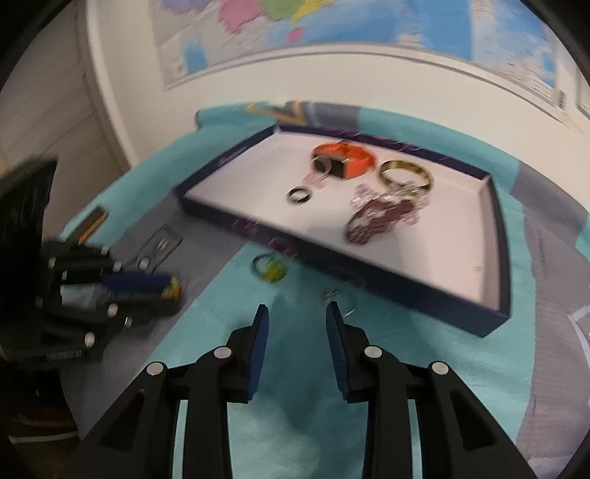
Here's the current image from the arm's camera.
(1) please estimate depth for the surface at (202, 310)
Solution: 14.8 cm
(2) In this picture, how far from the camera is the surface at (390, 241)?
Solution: 16.5 cm
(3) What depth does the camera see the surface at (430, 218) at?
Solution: 17.6 cm
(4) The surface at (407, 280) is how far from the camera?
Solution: 11.1 cm
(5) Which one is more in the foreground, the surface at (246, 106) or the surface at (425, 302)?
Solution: The surface at (425, 302)
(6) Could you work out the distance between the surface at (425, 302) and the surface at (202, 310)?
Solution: 14.6 cm
